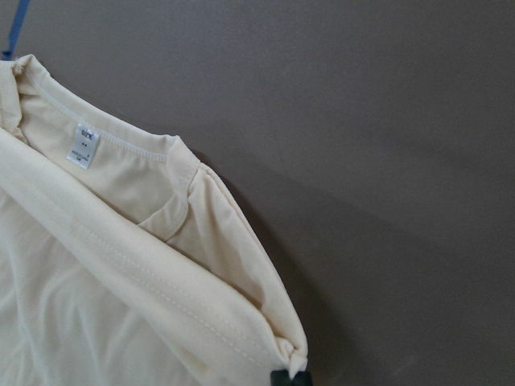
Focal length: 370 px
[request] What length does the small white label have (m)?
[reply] The longest visible dimension of the small white label is 0.026 m.
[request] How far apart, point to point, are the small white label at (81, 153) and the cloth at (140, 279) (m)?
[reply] Taking depth into account, the small white label at (81, 153) and the cloth at (140, 279) are 0.107 m apart.
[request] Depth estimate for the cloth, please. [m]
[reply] Measured from the camera, the cloth is 0.202 m away.
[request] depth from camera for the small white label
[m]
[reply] The z-distance from the camera to the small white label is 0.254 m.
